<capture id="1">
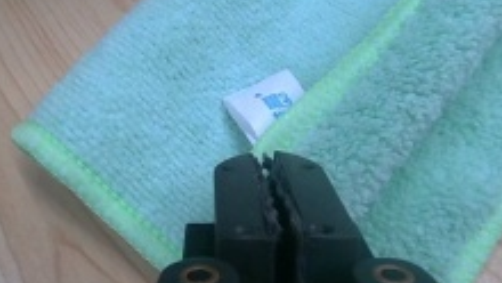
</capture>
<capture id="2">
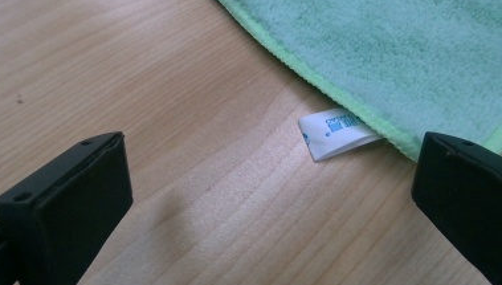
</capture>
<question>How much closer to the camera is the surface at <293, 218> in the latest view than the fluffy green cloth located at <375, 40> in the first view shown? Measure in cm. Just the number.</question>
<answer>3.3</answer>
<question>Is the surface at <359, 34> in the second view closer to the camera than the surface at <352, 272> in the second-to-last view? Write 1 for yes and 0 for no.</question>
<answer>0</answer>
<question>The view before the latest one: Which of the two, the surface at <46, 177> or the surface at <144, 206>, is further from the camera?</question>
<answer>surface at <46, 177></answer>
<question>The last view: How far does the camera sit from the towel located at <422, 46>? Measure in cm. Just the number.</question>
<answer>14.1</answer>
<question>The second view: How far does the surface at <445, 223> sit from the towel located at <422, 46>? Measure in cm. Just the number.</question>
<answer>9.9</answer>
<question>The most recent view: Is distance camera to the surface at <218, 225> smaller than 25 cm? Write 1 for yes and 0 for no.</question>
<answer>1</answer>
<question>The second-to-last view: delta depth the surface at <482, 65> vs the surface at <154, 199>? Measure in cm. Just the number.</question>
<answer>2.4</answer>
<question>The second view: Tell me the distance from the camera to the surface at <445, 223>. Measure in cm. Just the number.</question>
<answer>7.7</answer>
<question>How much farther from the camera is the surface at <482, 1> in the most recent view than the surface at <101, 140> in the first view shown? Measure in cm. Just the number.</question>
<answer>2.2</answer>
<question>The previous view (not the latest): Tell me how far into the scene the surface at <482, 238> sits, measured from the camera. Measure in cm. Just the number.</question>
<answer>11.3</answer>
